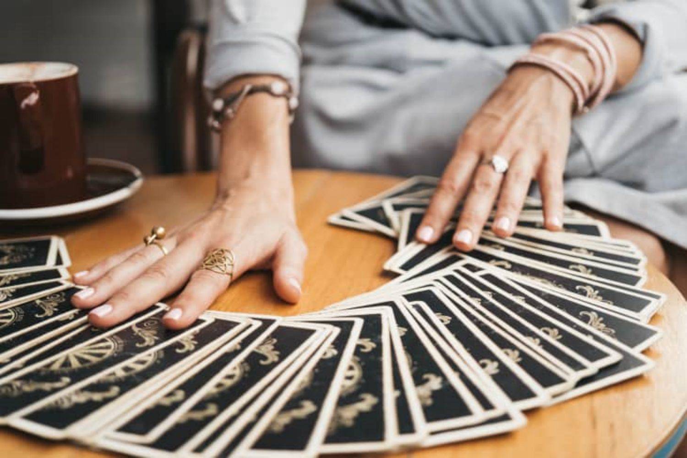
<question>depth from camera for the tarot card near <554, 281>
Use centimetres. A rough figure will do. Answer in a sentence.</question>
<answer>The range from the camera to the tarot card near <554, 281> is 57 cm.</answer>
<question>Range to the pink beaded bracelet near <569, 74>? Use centimetres. A rough figure will do. Answer in a sentence.</question>
<answer>The camera is separated from the pink beaded bracelet near <569, 74> by 70 cm.</answer>
<question>How far from the camera would you say the spot at pixel <109, 238> is? Use centimetres. A rough figure will do. Answer in a sentence.</question>
<answer>The distance from the camera to the spot at pixel <109, 238> is 65 cm.</answer>
<question>How far is the spot at pixel <635, 102> from me, looking through this camera? Use centimetres. A rough figure will do. Answer in a sentence.</question>
<answer>The depth of the spot at pixel <635, 102> is 72 cm.</answer>
<question>Where along the depth axis is the spot at pixel <620, 265>, counting from the camera? Use centimetres. A rough figure will do. Answer in a sentence.</question>
<answer>The z-distance from the camera to the spot at pixel <620, 265> is 59 cm.</answer>
<question>The spot at pixel <358, 241> is how far from the camera? Use centimetres. A rough figure will do. Answer in a sentence.</question>
<answer>The estimated depth of the spot at pixel <358, 241> from the camera is 64 cm.</answer>
